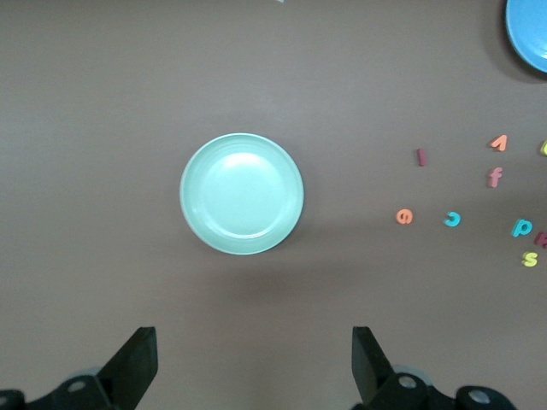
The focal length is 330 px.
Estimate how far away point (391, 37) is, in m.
0.520
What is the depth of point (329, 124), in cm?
54.1
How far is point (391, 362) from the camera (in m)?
0.594
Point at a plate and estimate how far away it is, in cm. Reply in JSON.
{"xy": [242, 188], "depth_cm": 55.5}
